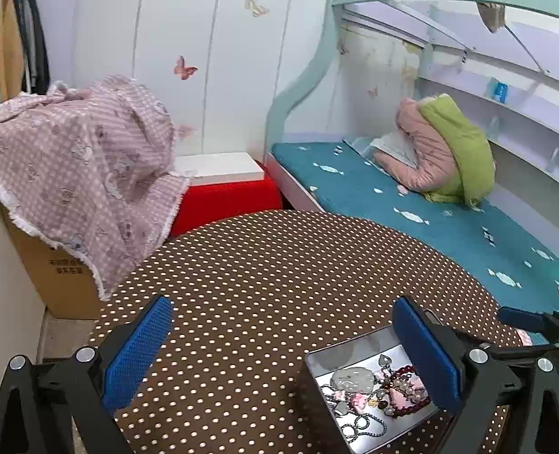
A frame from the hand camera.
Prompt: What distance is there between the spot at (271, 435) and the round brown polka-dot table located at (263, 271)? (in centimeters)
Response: I'd say 21.2 centimeters.

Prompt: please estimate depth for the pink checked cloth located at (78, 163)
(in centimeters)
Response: It's 59.9 centimeters away.

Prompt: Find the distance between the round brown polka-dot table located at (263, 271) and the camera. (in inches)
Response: I'd say 14.3 inches.

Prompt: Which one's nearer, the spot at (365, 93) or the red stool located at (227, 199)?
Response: The red stool located at (227, 199) is closest.

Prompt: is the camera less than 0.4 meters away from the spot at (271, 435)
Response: Yes

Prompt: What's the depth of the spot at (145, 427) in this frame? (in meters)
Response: Depth: 0.173 meters.

